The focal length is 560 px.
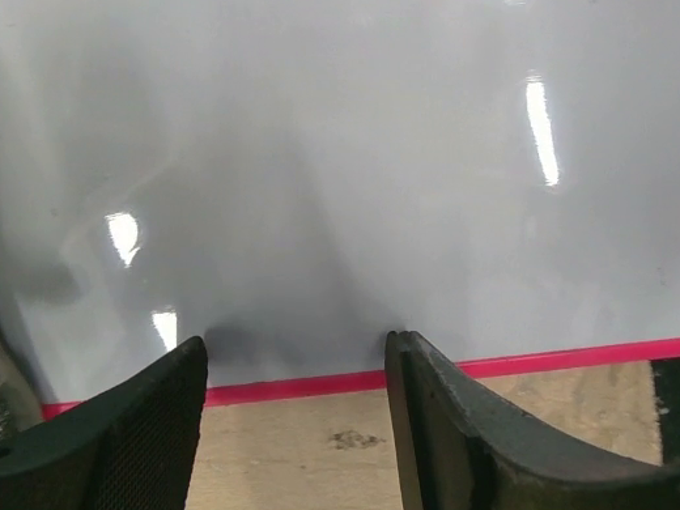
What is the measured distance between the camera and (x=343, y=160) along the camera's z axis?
0.14m

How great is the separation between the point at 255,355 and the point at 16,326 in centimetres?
6.3

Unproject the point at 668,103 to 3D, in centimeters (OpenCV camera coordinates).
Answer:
(7.9, -3.6, 13.4)

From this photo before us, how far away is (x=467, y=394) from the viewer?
101 millimetres

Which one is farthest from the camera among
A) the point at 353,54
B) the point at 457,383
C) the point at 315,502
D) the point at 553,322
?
the point at 315,502

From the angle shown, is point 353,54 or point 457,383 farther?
point 353,54

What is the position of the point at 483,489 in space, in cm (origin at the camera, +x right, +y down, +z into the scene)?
(1.9, 3.1, 7.5)

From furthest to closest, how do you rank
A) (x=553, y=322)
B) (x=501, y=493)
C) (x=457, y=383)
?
(x=553, y=322), (x=457, y=383), (x=501, y=493)

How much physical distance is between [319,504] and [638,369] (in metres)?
0.10

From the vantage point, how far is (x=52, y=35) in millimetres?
124

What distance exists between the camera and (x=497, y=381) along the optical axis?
0.16 meters

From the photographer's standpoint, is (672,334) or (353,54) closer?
(353,54)

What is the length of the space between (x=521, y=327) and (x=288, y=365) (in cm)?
6.4

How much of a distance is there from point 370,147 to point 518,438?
0.08 m

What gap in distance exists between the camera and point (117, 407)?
0.312ft

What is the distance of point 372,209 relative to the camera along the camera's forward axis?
0.14m

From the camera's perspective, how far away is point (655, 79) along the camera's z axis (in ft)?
0.43

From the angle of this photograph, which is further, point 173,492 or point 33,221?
point 33,221

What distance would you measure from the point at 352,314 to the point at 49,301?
7.9 centimetres

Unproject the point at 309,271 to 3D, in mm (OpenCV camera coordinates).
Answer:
(-8, 4, 145)

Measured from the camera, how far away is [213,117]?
0.13 meters

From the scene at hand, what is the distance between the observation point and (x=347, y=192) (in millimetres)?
139
